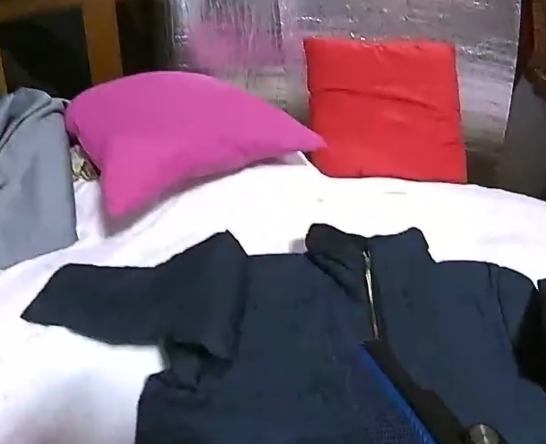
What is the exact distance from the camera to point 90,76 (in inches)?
37.79

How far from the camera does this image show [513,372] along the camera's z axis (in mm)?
424

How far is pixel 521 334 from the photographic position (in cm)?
46.8

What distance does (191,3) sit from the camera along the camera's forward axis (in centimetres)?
104.0

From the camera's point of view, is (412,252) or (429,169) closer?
(412,252)

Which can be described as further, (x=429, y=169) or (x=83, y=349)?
(x=429, y=169)

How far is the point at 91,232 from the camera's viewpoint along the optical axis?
27.67 inches

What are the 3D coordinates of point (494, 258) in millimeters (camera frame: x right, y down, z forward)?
(377, 59, 660)

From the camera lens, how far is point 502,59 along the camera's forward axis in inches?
40.14

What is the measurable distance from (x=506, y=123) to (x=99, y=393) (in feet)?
3.955

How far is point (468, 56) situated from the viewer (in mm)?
1040

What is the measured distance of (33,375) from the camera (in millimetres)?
415

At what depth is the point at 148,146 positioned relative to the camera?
638 millimetres

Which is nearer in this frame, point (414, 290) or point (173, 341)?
point (173, 341)

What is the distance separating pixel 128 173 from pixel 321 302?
1.100 ft

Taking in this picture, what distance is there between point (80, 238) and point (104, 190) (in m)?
0.128

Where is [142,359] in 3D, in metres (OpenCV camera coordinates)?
(-0.140, 0.155, 0.452)

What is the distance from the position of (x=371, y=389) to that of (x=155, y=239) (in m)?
0.621

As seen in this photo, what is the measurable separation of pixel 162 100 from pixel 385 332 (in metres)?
0.509

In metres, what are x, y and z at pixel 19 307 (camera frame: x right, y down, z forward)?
(-0.339, 0.120, 0.511)

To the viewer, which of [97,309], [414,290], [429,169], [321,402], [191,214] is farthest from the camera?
[429,169]

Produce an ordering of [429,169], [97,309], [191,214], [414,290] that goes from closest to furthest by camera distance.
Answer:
1. [97,309]
2. [414,290]
3. [191,214]
4. [429,169]

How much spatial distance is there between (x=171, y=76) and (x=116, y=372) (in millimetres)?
567
